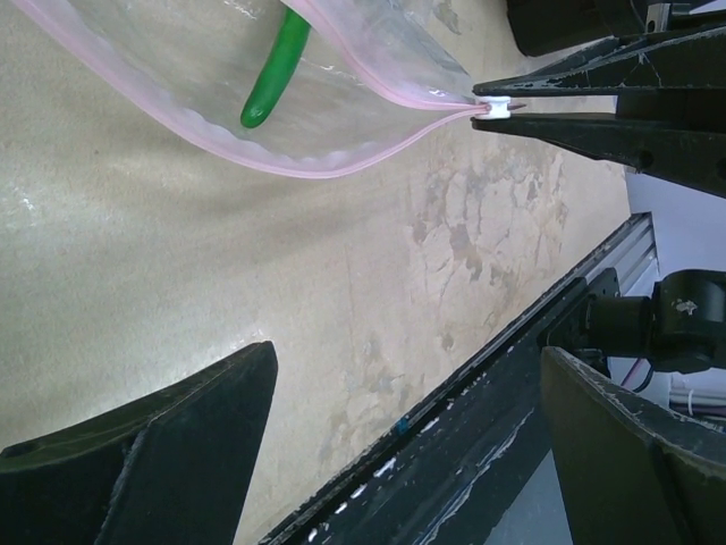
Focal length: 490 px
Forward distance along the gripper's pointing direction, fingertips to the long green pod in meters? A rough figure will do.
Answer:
0.12
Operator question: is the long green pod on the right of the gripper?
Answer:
no
